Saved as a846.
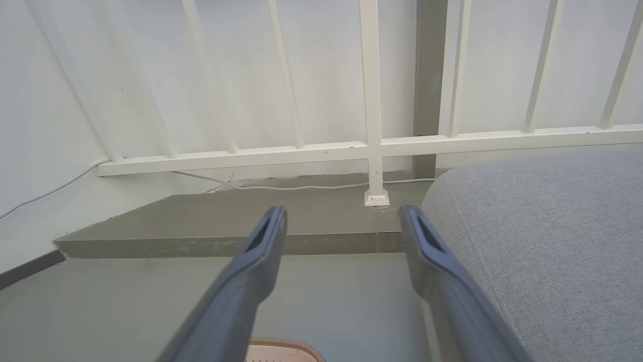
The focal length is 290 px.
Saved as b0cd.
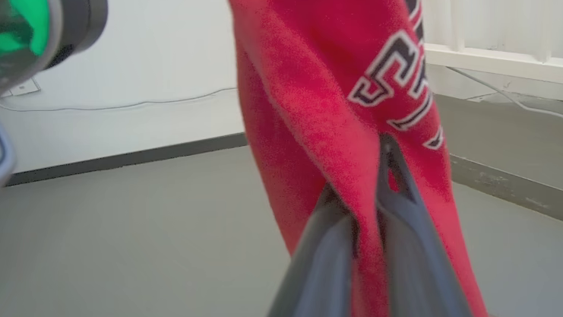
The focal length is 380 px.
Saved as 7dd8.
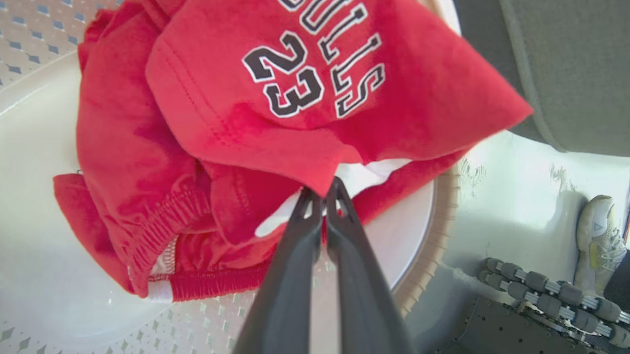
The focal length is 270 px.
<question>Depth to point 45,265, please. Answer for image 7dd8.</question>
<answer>roughly 0.17 meters</answer>
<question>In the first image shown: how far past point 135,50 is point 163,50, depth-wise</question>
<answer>roughly 0.16 meters</answer>
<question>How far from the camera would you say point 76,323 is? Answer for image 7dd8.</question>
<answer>roughly 0.18 meters</answer>
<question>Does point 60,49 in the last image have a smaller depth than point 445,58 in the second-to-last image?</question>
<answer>yes</answer>
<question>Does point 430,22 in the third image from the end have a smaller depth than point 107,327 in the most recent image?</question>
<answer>no</answer>
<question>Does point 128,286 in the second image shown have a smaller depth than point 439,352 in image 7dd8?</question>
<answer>no</answer>
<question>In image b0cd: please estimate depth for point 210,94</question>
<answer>roughly 1.08 meters</answer>
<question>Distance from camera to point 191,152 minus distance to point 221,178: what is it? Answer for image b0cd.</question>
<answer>roughly 0.16 meters</answer>
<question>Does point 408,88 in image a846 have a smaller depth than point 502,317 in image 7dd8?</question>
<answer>no</answer>
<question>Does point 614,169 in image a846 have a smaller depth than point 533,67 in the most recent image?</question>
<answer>no</answer>
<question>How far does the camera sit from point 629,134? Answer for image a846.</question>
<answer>roughly 0.62 meters</answer>
